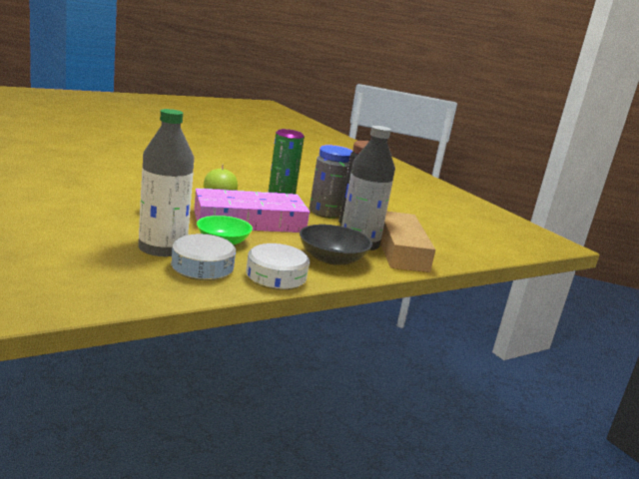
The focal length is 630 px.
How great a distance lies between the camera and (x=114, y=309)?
732 mm

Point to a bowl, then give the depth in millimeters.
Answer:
[225,228], 996 millimeters

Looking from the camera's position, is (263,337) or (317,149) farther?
(263,337)

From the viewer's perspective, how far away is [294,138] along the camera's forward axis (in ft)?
3.69

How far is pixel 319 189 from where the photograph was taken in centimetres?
112.5

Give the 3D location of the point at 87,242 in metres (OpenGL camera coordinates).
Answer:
(-0.328, -0.005, -0.890)

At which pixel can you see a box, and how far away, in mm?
[254,209], 1016 mm

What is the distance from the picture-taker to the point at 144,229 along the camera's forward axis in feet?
2.88

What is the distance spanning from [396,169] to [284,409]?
0.82 m

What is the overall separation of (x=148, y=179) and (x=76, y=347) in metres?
0.26

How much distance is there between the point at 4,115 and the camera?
146.8 centimetres

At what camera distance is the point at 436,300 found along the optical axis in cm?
278.7

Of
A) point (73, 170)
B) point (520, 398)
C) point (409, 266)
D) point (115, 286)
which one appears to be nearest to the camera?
point (115, 286)

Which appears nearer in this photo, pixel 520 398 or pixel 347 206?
pixel 347 206

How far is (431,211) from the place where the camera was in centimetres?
128.4

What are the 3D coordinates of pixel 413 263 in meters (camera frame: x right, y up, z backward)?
(0.146, -0.038, -0.973)

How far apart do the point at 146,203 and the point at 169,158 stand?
0.244ft

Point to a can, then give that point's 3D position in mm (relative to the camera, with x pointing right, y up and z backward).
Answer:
(203, 256), at (-152, -23, -823)

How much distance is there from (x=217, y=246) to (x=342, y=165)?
13.26 inches

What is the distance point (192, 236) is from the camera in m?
0.88
